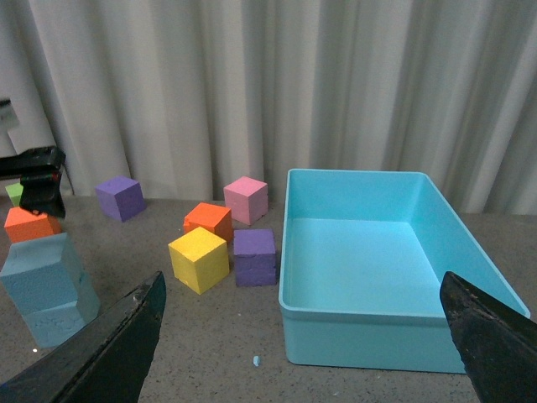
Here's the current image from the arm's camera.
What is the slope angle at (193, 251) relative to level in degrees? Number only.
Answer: 3
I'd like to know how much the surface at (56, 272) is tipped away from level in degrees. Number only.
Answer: 88
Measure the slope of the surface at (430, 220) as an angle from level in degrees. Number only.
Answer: 87
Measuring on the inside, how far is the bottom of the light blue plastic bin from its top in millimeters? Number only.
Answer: 98
